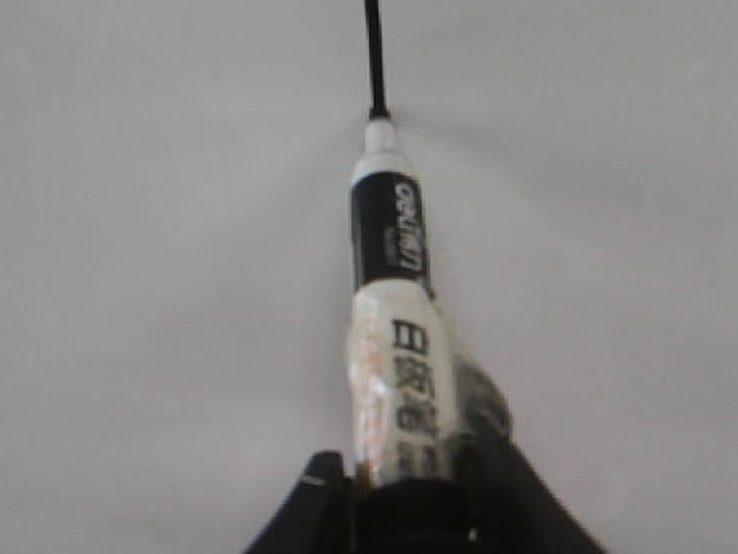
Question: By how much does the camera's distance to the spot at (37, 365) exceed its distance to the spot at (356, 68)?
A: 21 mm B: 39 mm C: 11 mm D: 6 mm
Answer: B

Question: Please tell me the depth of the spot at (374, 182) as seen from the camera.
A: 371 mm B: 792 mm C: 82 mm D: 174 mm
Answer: D

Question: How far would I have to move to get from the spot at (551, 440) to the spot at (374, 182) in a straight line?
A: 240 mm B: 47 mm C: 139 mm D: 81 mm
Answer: D

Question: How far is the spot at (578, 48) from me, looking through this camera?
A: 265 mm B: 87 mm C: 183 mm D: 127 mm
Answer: C

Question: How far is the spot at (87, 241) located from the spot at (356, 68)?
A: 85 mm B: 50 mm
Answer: A

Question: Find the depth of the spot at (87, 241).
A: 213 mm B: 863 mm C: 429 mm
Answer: A

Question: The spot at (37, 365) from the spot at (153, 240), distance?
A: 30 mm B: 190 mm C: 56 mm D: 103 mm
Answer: C

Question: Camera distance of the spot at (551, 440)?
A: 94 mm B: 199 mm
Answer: B

